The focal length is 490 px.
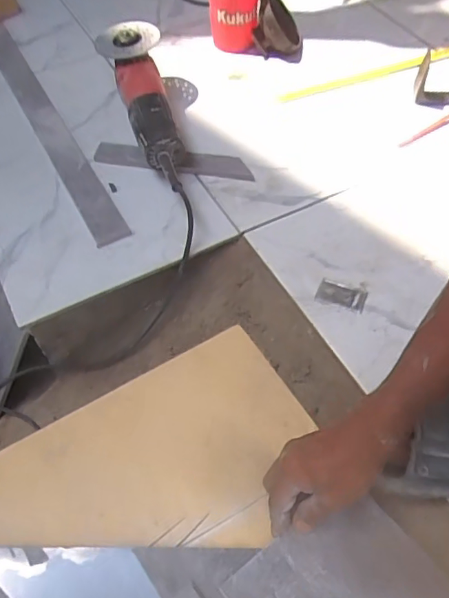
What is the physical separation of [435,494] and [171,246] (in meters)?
0.423

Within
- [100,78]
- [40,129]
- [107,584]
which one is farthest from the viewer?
[100,78]

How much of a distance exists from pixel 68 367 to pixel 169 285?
187mm

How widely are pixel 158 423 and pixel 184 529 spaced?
11.3 centimetres

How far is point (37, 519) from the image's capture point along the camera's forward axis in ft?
1.542

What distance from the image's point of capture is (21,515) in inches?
18.58

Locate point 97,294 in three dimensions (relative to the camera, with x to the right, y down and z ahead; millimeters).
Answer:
(-159, -5, 618)

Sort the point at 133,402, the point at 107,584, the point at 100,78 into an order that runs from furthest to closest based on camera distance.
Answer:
the point at 100,78
the point at 133,402
the point at 107,584

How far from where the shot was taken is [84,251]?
65.6cm

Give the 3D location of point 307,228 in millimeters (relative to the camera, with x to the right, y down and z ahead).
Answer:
(109, -91, 670)

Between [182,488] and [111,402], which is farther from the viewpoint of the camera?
[111,402]

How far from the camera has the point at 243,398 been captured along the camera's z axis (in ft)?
1.733

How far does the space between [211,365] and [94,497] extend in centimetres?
18.5

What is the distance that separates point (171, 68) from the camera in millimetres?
893

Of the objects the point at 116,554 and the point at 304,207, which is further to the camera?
the point at 304,207

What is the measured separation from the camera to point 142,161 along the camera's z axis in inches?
28.95

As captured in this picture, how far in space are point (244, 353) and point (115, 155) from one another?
379 millimetres

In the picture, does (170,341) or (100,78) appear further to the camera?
(100,78)

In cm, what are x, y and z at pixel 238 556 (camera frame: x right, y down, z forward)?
(1.3, 23.7, 43.1)

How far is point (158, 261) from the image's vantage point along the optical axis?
0.644 metres

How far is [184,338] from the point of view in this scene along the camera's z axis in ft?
2.120

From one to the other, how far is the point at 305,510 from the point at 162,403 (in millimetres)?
192

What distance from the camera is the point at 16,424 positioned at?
0.731m
